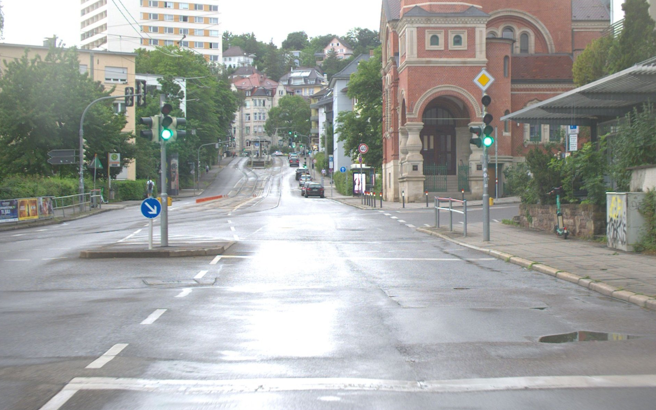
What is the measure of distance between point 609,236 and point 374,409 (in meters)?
19.9

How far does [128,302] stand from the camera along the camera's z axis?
14.5m

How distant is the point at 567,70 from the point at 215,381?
218 ft

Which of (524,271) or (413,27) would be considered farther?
(413,27)

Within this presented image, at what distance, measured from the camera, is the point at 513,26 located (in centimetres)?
7530

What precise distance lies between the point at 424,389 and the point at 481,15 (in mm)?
59984

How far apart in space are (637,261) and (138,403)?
45.7 ft

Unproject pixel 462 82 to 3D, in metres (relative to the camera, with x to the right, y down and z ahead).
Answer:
(7.58, -6.89, 66.87)

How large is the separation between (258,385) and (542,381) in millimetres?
2103

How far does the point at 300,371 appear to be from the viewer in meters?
9.32

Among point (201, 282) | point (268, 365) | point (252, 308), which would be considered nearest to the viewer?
point (268, 365)

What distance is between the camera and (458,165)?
2803 inches

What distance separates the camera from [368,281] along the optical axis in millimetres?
17613

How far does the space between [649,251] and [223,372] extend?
15101 millimetres

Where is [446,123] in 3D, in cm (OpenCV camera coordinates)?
(715, -485, 7112)

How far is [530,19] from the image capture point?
247 feet

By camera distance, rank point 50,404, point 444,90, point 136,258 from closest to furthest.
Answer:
point 50,404 → point 136,258 → point 444,90

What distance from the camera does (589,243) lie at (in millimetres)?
25758

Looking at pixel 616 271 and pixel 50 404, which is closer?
pixel 50 404

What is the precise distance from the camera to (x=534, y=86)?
70990 millimetres

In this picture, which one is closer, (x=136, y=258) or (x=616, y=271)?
(x=616, y=271)

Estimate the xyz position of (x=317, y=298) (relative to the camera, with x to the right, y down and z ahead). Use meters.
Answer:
(-0.13, 1.18, 14.96)

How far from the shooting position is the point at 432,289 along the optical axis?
16.6 m
